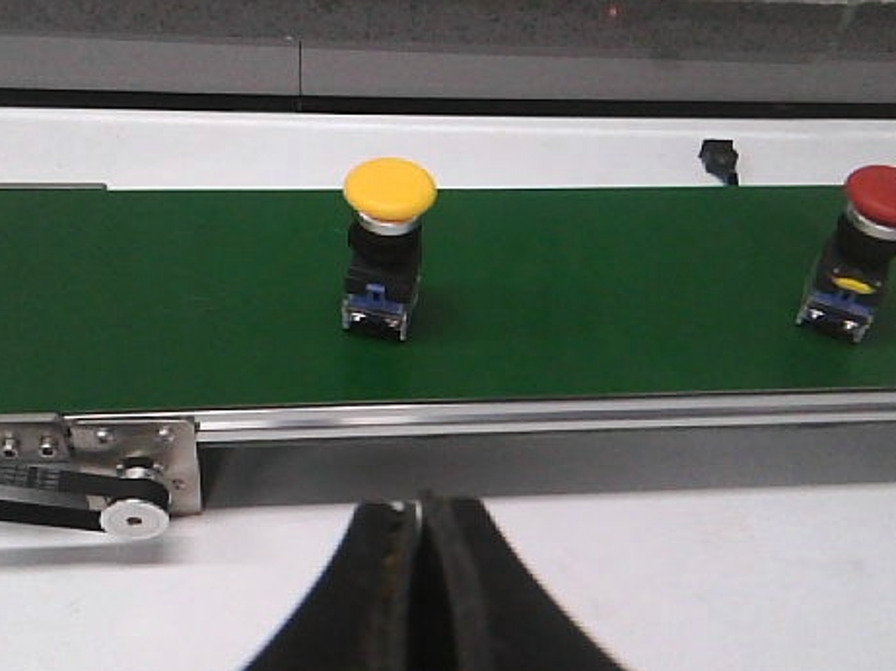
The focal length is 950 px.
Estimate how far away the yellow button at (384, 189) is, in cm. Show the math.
Physical span ≈ 3.7 cm
Edge pixels: (344, 189), (436, 189)
Span in the image = 436 - 344 = 92 px
Distance from the camera = focal length · physical span / span in the image = 950 · 3.7 / 92 = 38.2 cm
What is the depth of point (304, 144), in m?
0.648
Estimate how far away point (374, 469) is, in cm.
46.4
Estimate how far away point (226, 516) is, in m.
0.439
